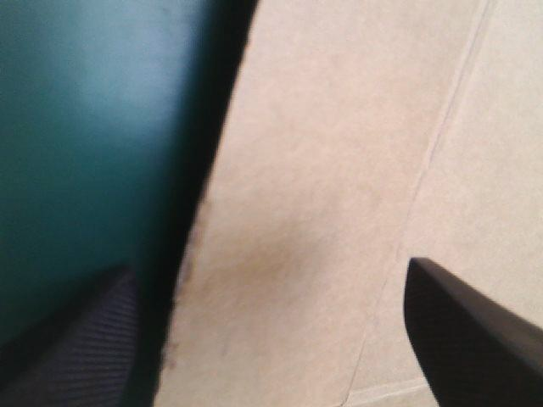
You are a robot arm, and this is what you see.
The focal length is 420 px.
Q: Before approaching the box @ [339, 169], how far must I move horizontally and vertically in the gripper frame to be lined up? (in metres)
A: Right: 0.022 metres / up: 0.027 metres
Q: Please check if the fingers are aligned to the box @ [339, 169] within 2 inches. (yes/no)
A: Yes
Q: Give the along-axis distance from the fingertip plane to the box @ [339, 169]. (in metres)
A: Approx. 0.030 metres
